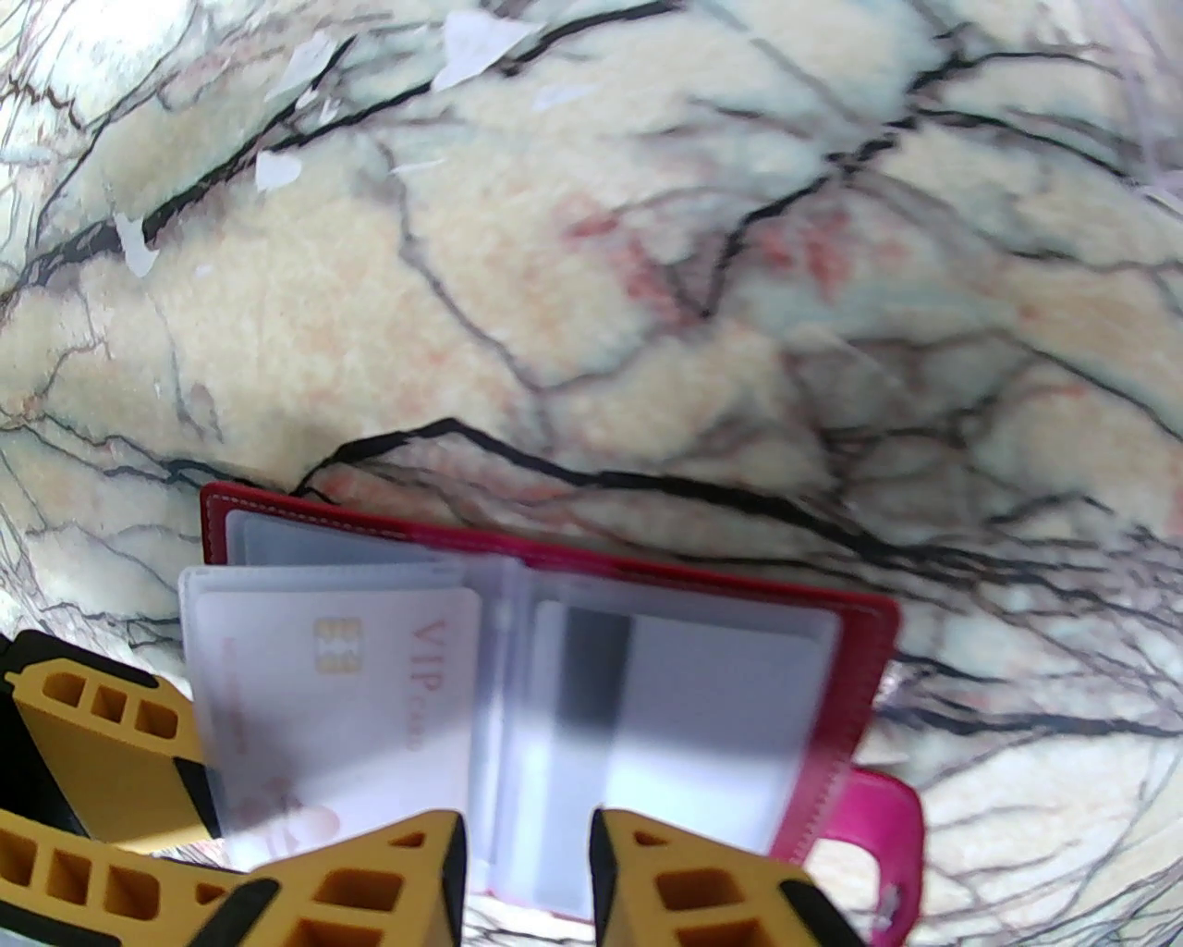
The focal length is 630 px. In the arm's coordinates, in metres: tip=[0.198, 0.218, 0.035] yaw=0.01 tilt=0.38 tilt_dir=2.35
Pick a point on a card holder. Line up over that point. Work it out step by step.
Card holder: at (626, 682)
Where the gripper would land: (582, 704)
Offset right in the image ≈ 0.008 m
Offset up in the image ≈ 0.006 m
Image right, in the arm's axes = (cos(yaw), sin(yaw)) = (cos(0.01), sin(0.01)) = (1.000, 0.010)
Image up, in the arm's axes = (-sin(yaw), cos(yaw)) = (-0.010, 1.000)
Move = offset right × image right + offset up × image up = 0.008 × (1.000, 0.010) + 0.006 × (-0.010, 1.000) = (0.008, 0.006) m
Target = tip + move = (0.198, 0.218) + (0.008, 0.006) = (0.206, 0.224) m
Length of the move = √(0.008² + 0.006²) = 0.010 m
Lined up already (within 0.02 m)? 0.010 < 0.02, so yes
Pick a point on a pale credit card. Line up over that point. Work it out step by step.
Pale credit card: at (330, 702)
Where the gripper would land: (582, 704)
Offset right in the image ≈ -0.044 m
Offset up in the image ≈ 0.002 m
Image right, in the arm's axes = (cos(yaw), sin(yaw)) = (cos(0.01), sin(0.01)) = (1.000, 0.010)
Image up, in the arm's axes = (-sin(yaw), cos(yaw)) = (-0.010, 1.000)
Move = offset right × image right + offset up × image up = -0.044 × (1.000, 0.010) + 0.002 × (-0.010, 1.000) = (-0.044, 0.002) m
Target = tip + move = (0.198, 0.218) + (-0.044, 0.002) = (0.154, 0.220) m
Length of the move = √((-0.044)² + 0.002²) = 0.044 m
Lined up already (within 0.02 m)? 0.044 ≥ 0.02, so no
